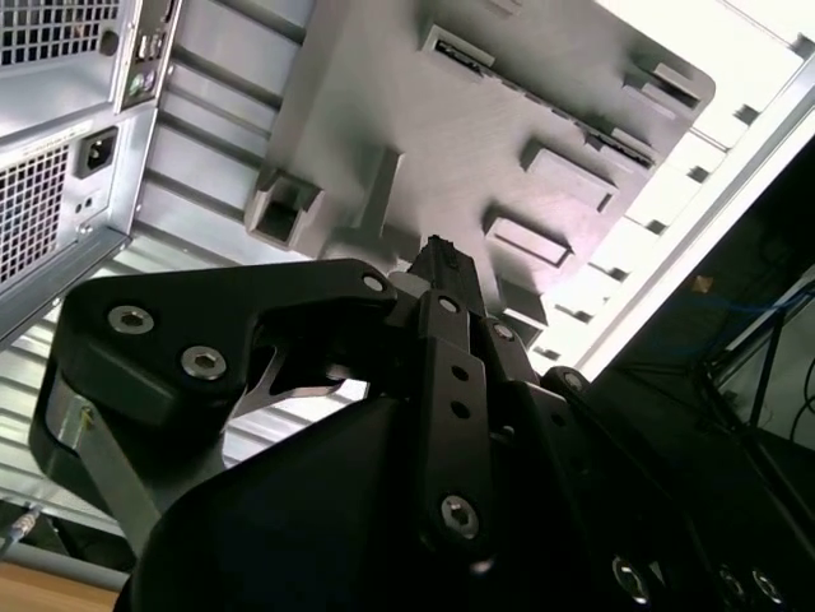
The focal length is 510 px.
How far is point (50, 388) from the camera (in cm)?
7.9
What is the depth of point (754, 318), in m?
1.147
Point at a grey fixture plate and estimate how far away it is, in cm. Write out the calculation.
Location: (372, 88)
Edges: (289, 82), (643, 183)
Apparent size = sqrt((643 - 289)^2 + (183 - 82)^2) = 368 px
Real size: about 21.9 cm
Distance = focal length * real size / apparent size = 510 * 21.9 / 368 = 30.4 cm
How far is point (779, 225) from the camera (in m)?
1.132
